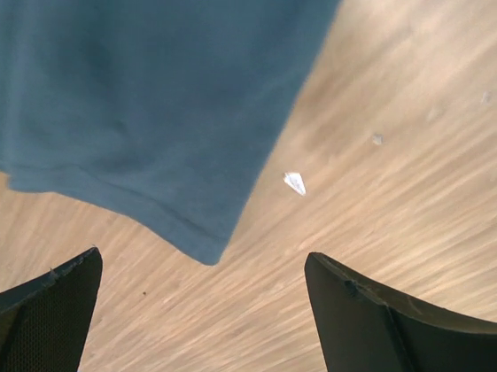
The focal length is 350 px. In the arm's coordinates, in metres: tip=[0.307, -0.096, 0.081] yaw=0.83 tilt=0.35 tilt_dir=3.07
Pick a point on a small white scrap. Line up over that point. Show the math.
Small white scrap: pixel (293, 178)
Spot straight below the gripper: (231, 184)
Gap right in the image: about 0.035 m
Gap up in the image: about 0.006 m
Image right, in the arm's axes = (cos(yaw), sin(yaw)) = (cos(0.83), sin(0.83)) = (0.675, 0.738)
Image up, in the arm's axes = (-sin(yaw), cos(yaw)) = (-0.738, 0.675)
Move = gap right * image right + gap up * image up = 0.035 * (0.675, 0.738) + 0.006 * (-0.738, 0.675) = (0.019, 0.030) m
Target = tip + move = (0.307, -0.096) + (0.019, 0.030) = (0.326, -0.066) m
Distance to move = sqrt(0.019^2 + 0.030^2) = 0.036 m
Lined up before moving (within 0.02 m)? 0.036 >= 0.02, so no
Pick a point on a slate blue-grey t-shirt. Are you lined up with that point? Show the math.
Slate blue-grey t-shirt: pixel (143, 109)
Spot straight below the gripper: (231, 184)
Gap right in the image: about -0.048 m
Gap up in the image: about 0.040 m
Image right, in the arm's axes = (cos(yaw), sin(yaw)) = (cos(0.83), sin(0.83)) = (0.675, 0.738)
Image up, in the arm's axes = (-sin(yaw), cos(yaw)) = (-0.738, 0.675)
Move = gap right * image right + gap up * image up = -0.048 * (0.675, 0.738) + 0.040 * (-0.738, 0.675) = (-0.062, -0.008) m
Target = tip + move = (0.307, -0.096) + (-0.062, -0.008) = (0.245, -0.104) m
Distance to move = sqrt((-0.062)^2 + (-0.008)^2) = 0.063 m
Lined up (within 0.02 m)? 0.063 >= 0.02, so no
